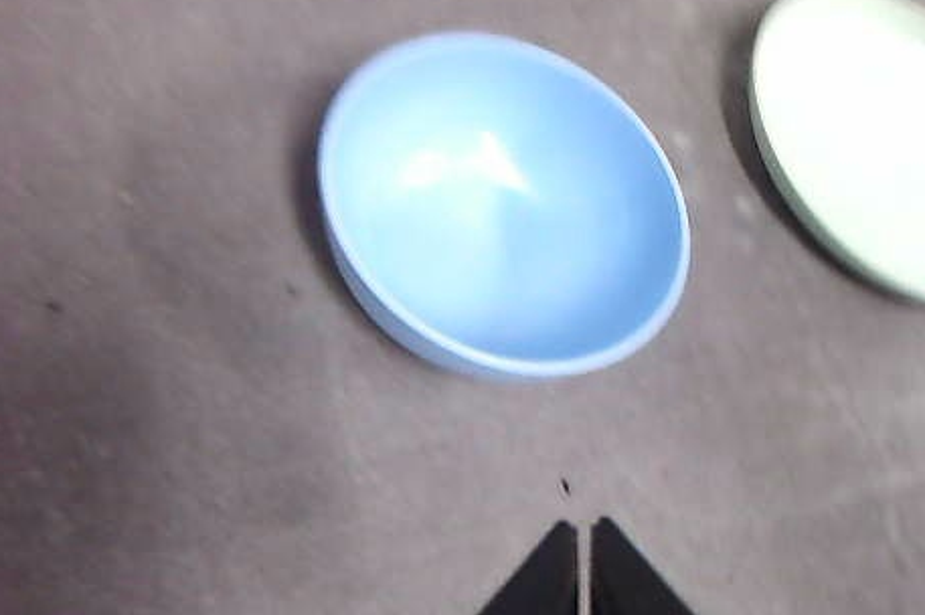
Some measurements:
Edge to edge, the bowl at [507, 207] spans 14.3 cm.
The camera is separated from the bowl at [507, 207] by 38.2 cm.
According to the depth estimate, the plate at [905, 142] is 52.2 cm from the camera.
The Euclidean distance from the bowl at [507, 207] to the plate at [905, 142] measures 26.1 cm.
